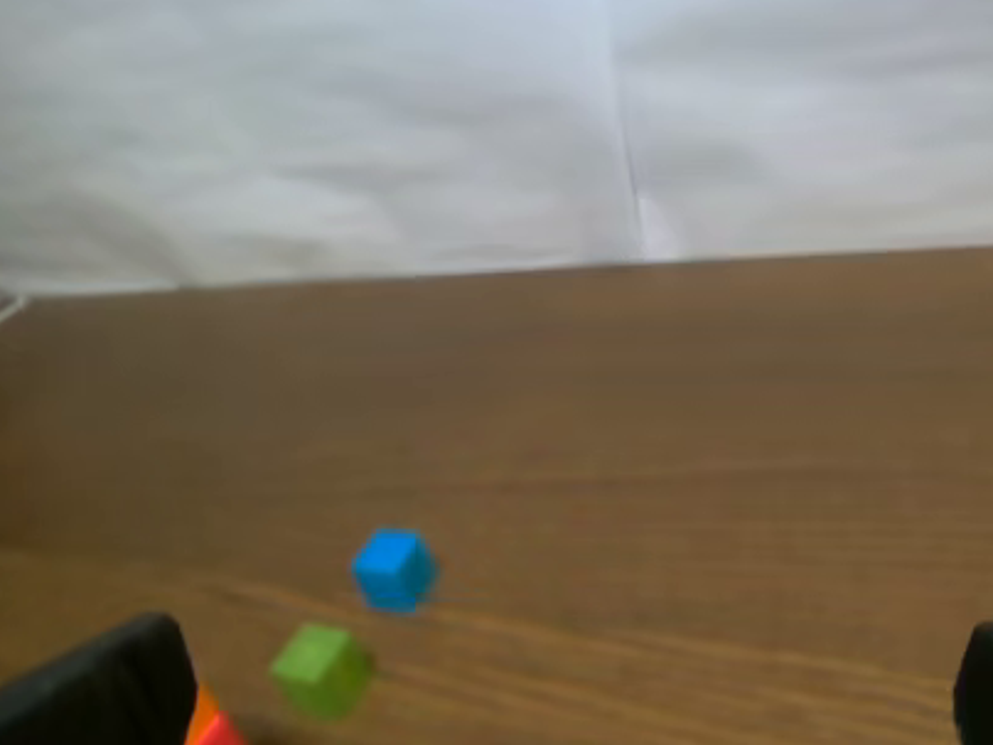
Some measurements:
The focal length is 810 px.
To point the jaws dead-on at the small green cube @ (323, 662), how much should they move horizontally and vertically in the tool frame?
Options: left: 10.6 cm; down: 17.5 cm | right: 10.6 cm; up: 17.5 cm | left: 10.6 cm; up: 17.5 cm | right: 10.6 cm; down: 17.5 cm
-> left: 10.6 cm; down: 17.5 cm
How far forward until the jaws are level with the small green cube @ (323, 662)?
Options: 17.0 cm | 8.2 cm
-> 17.0 cm
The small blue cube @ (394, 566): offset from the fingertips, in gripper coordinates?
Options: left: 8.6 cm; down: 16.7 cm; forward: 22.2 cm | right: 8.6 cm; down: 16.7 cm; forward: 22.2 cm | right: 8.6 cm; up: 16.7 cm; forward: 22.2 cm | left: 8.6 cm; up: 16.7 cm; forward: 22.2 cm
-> left: 8.6 cm; down: 16.7 cm; forward: 22.2 cm
